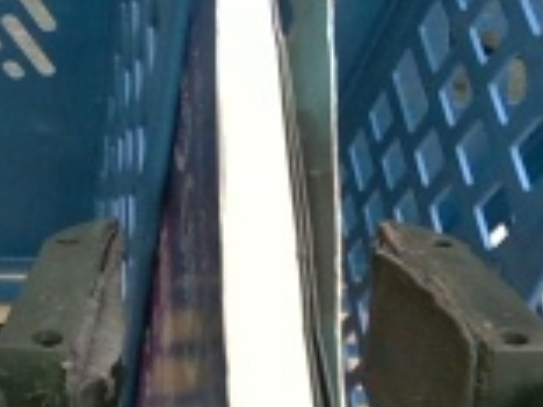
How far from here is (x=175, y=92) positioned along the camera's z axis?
0.123 meters

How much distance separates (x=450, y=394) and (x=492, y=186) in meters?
0.106

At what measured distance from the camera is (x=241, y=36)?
0.313ft

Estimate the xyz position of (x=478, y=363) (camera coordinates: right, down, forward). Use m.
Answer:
(0.021, 0.017, 0.080)

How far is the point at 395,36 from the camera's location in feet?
0.758

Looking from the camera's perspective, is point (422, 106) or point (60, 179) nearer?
point (422, 106)

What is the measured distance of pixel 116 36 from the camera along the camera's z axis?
8.23 inches

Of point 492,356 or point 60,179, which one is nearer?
point 492,356

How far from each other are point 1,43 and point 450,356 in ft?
0.607

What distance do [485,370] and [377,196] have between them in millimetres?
164

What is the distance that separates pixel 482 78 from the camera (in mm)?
189

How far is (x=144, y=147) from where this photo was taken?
0.142 m

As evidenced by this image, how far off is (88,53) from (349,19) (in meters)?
0.081

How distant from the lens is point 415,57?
0.724 ft

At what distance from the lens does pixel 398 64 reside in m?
0.230

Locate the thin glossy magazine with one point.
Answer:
[266,262]

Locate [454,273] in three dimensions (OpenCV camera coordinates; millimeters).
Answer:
(22, 9, 95)

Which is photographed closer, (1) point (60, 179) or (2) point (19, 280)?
(1) point (60, 179)
